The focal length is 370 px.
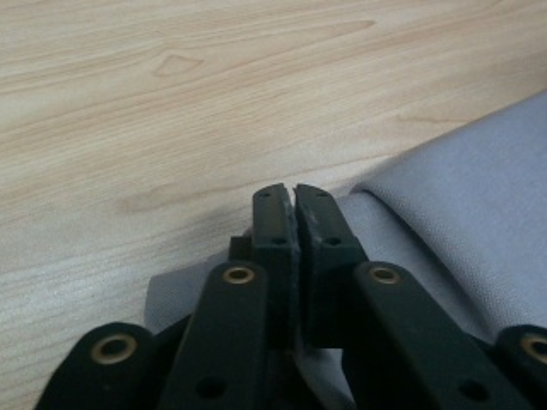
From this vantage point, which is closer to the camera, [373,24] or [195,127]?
[195,127]

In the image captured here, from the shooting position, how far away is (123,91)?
0.480ft

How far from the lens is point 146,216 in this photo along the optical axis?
0.12 metres

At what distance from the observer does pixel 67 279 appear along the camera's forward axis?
11.0 centimetres

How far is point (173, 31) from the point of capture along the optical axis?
16.6 centimetres

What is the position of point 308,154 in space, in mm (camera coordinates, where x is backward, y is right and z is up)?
(-146, 13, 20)

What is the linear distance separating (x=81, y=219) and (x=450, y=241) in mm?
124

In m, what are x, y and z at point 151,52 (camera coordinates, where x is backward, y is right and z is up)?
(-0.158, -0.053, 0.067)

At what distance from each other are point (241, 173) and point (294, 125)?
32mm

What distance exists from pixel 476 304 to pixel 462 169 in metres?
0.06

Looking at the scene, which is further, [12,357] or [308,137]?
[308,137]

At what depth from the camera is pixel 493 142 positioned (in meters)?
0.16

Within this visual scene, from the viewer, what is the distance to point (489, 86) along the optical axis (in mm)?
181

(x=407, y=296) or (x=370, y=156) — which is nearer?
(x=407, y=296)

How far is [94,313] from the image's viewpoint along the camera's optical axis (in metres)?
0.11

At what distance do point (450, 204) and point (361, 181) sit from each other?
0.03 metres

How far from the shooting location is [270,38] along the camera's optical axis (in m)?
0.17

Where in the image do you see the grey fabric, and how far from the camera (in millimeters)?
(491, 212), 140 millimeters
